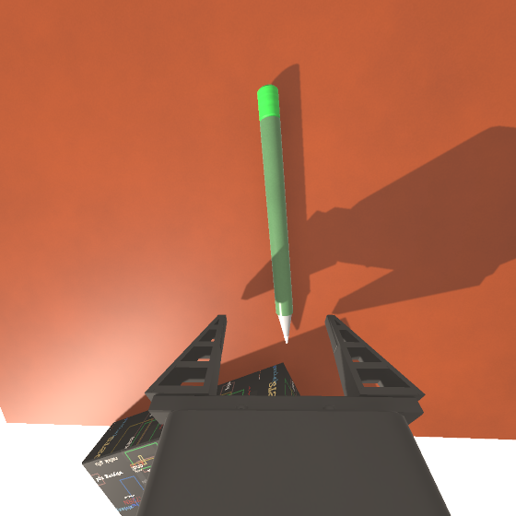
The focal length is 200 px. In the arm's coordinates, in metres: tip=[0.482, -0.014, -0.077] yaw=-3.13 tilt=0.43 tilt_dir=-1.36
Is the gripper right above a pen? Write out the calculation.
Pen: pixel (275, 202)
Where the gripper would land: (276, 312)
Error right in the image ≈ -0.001 m
Error up in the image ≈ 0.069 m
Image right, in the arm's axes = (cos(yaw), sin(yaw)) = (cos(-3.13), sin(-3.13)) = (-1.000, -0.012)
Image up, in the arm's axes = (-sin(yaw), cos(yaw)) = (0.012, -1.000)
Move = error right × image right + error up × image up = -0.001 × (-1.000, -0.012) + 0.069 × (0.012, -1.000) = (0.002, -0.069) m
New position = tip + move = (0.482, -0.014) + (0.002, -0.069) = (0.484, -0.083) m
Distance to move = √(0.002² + (-0.069)²) = 0.069 m
Lined up (within 0.02 m)? 0.069 ≥ 0.02, so no
